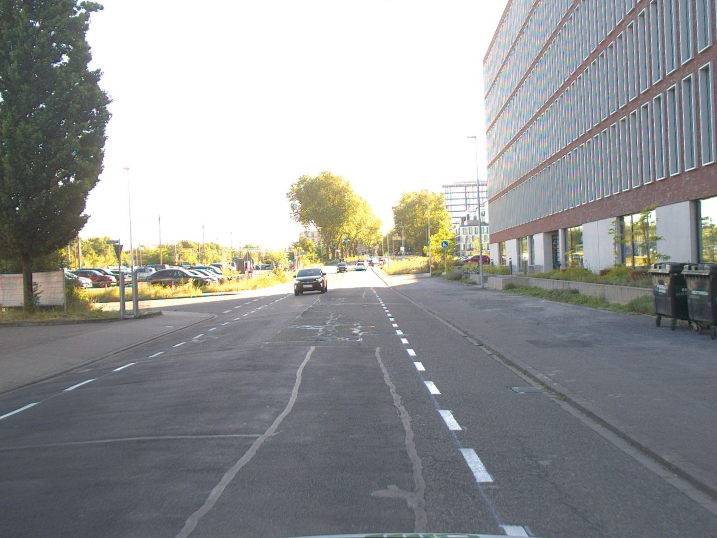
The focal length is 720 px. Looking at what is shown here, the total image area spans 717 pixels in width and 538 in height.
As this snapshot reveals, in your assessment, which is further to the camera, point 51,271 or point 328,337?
point 51,271

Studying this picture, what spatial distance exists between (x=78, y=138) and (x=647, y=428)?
2367cm

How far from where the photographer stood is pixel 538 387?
913 centimetres

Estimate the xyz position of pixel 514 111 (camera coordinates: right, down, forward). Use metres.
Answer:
(12.48, -12.01, 57.48)

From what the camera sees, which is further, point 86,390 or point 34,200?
point 34,200

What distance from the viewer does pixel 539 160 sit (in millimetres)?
48125

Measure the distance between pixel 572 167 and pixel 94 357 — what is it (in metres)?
30.4

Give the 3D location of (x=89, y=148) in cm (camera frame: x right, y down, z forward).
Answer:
(-974, -418, 2656)

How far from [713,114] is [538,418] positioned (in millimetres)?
18148

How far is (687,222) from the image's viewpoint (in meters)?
24.3

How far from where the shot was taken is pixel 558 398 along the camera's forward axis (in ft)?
27.9

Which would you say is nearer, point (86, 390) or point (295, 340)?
point (86, 390)

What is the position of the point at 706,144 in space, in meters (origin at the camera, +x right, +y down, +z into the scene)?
(10.99, -3.76, 22.48)

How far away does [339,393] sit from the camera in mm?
8469

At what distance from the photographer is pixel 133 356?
50.8 ft

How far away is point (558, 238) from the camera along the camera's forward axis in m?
47.9

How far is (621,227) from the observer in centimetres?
3193

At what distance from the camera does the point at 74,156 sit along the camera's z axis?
2604 cm

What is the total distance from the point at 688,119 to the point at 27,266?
26.7 m

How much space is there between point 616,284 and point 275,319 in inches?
425

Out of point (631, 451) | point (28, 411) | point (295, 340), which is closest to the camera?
point (631, 451)

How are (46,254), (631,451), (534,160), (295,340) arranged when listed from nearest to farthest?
(631,451)
(295,340)
(46,254)
(534,160)

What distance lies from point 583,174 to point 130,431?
33.9 meters
